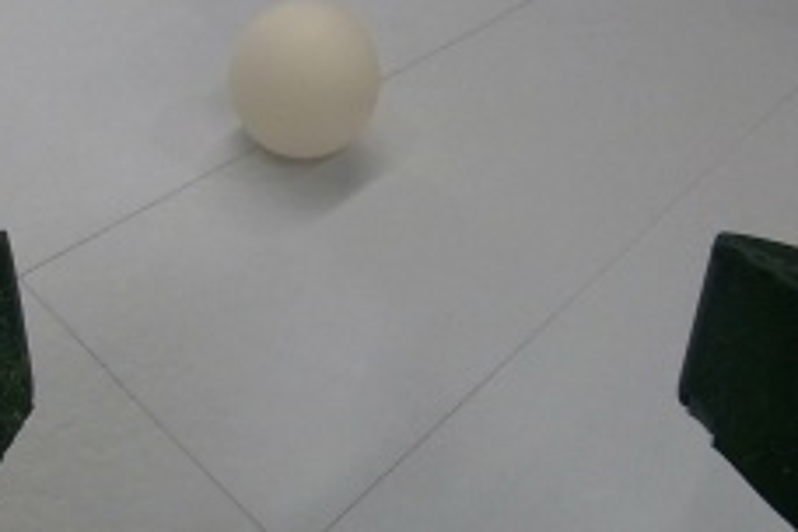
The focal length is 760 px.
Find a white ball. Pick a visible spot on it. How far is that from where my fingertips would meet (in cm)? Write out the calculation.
Where the fingertips would meet: pixel (341, 303), depth ~ 10.8 cm
White ball: pixel (306, 68), depth ~ 18.5 cm
Ahead = object depth - fingertip depth = 18.5 - 10.8 = 7.7 cm
Right of the fingertips ~ -0.5 cm
Down from the fingertips ~ -6.1 cm
Total distance = sqrt(ahead**2 + right**2 + down**2) = sqrt(7.7**2 + (-0.5)**2 + (-6.1)**2) = 9.8 cm
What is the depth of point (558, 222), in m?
0.208
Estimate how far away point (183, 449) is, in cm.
15.2
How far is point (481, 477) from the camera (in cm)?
15.6
